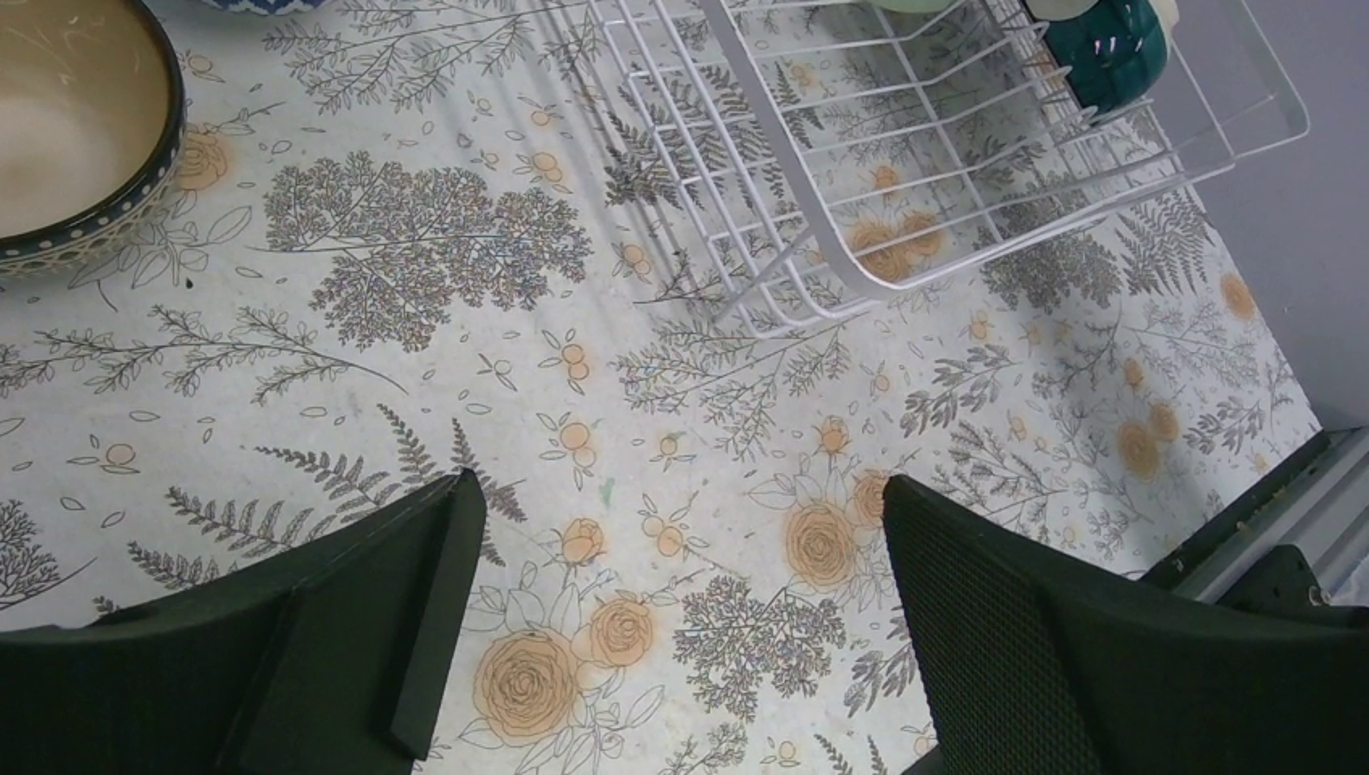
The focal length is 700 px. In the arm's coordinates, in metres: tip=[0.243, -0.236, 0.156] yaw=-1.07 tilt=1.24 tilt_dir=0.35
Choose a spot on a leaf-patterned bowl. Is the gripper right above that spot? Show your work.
Leaf-patterned bowl: pixel (92, 89)
Spot straight below the gripper: (529, 552)
Gap right in the image ≈ -0.170 m
Gap up in the image ≈ 0.146 m
Image right, in the arm's axes = (cos(yaw), sin(yaw)) = (cos(-1.07), sin(-1.07)) = (0.480, -0.877)
Image up, in the arm's axes = (-sin(yaw), cos(yaw)) = (0.877, 0.480)
Move = gap right · image right + gap up · image up = -0.170 · (0.480, -0.877) + 0.146 · (0.877, 0.480) = (0.046, 0.219) m
New position = tip + move = (0.243, -0.236) + (0.046, 0.219) = (0.289, -0.017) m
Distance to move = √(0.046² + 0.219²) = 0.224 m
Lined up (within 0.02 m)? 0.224 ≥ 0.02, so no
